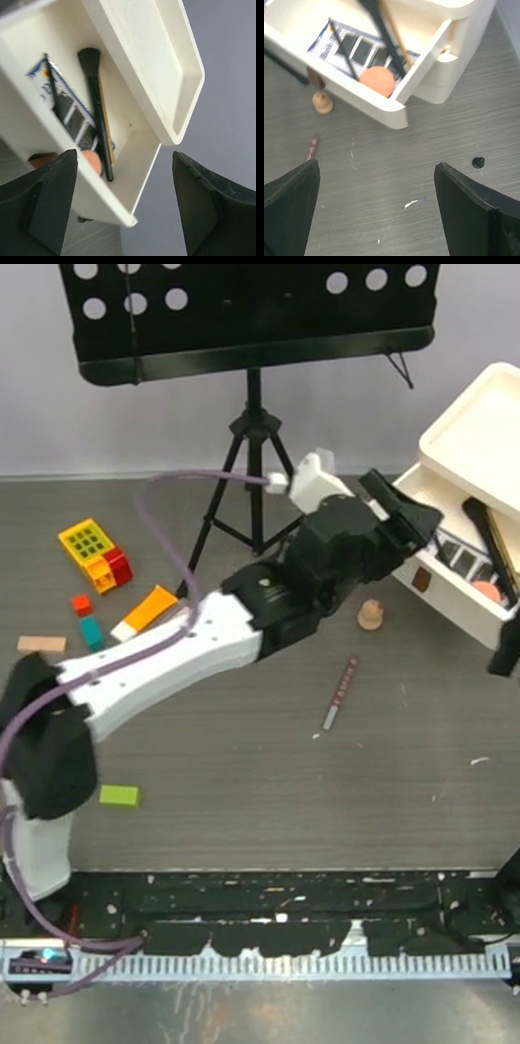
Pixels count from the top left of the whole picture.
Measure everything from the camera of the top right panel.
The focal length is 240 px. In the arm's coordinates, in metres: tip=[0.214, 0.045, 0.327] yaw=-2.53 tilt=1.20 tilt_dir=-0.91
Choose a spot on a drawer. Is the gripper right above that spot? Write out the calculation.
Drawer: at (367, 106)
Spot straight below the gripper: (399, 202)
Error right in the image ~ -0.029 m
Error up in the image ~ 0.107 m
Image right, in the arm's axes = (cos(yaw), sin(yaw)) = (cos(-2.53), sin(-2.53)) = (-0.819, -0.574)
Image up, in the arm's axes = (-sin(yaw), cos(yaw)) = (0.574, -0.819)
Move = error right * image right + error up * image up = -0.029 * (-0.819, -0.574) + 0.107 * (0.574, -0.819) = (0.085, -0.071) m
Goal = tip + move = (0.214, 0.045) + (0.085, -0.071) = (0.299, -0.026) m
Length of the move = sqrt(0.085**2 + (-0.071)**2) = 0.111 m
Lined up (within 0.02 m)? 0.111 >= 0.02, so no
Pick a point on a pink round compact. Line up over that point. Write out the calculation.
Pink round compact: at (377, 80)
Spot straight below the gripper: (399, 202)
Error right in the image ~ -0.019 m
Error up in the image ~ 0.156 m
Image right, in the arm's axes = (cos(yaw), sin(yaw)) = (cos(-2.53), sin(-2.53)) = (-0.819, -0.574)
Image up, in the arm's axes = (-sin(yaw), cos(yaw)) = (0.574, -0.819)
Move = error right * image right + error up * image up = -0.019 * (-0.819, -0.574) + 0.156 * (0.574, -0.819) = (0.105, -0.117) m
Goal = tip + move = (0.214, 0.045) + (0.105, -0.117) = (0.319, -0.072) m
Length of the move = sqrt(0.105**2 + (-0.117)**2) = 0.157 m
Already lined up (within 0.02 m)? 0.157 >= 0.02, so no
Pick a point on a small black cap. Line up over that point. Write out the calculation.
Small black cap: at (478, 162)
Spot straight below the gripper: (399, 202)
Error right in the image ~ 0.148 m
Error up in the image ~ 0.068 m
Image right, in the arm's axes = (cos(yaw), sin(yaw)) = (cos(-2.53), sin(-2.53)) = (-0.819, -0.574)
Image up, in the arm's axes = (-sin(yaw), cos(yaw)) = (0.574, -0.819)
Move = error right * image right + error up * image up = 0.148 * (-0.819, -0.574) + 0.068 * (0.574, -0.819) = (-0.082, -0.141) m
Goal = tip + move = (0.214, 0.045) + (-0.082, -0.141) = (0.132, -0.096) m
Length of the move = sqrt((-0.082)**2 + (-0.141)**2) = 0.163 m
Already lined up (within 0.02 m)? 0.163 >= 0.02, so no
